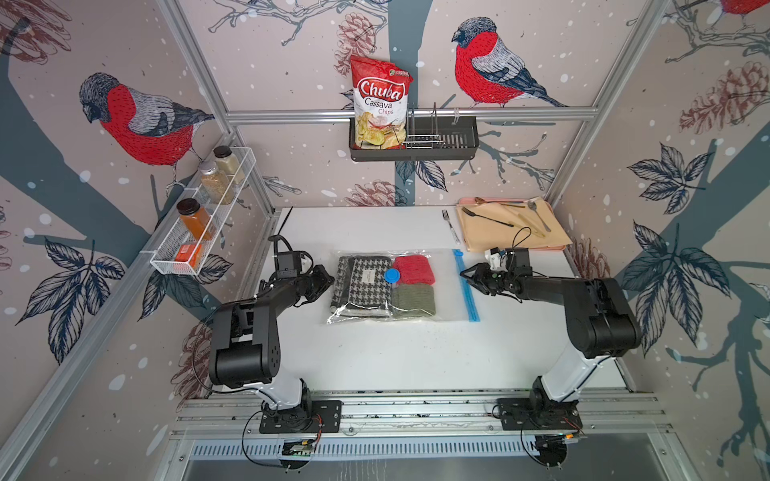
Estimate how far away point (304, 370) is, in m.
0.844
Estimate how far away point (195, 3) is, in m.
0.743
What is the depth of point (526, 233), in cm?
114.2
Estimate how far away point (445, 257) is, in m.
1.057
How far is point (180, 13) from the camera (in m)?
0.741
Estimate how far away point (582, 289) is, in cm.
52.7
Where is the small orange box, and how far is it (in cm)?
(187, 253), 68.2 cm
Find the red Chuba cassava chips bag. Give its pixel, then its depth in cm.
(380, 87), 79.7 cm
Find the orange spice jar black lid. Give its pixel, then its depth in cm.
(195, 219), 67.5 cm
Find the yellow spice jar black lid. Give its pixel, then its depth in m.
(226, 162), 0.819 m
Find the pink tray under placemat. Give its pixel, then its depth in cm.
(461, 201), 126.7 cm
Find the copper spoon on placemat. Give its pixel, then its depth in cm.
(479, 201), 124.1 cm
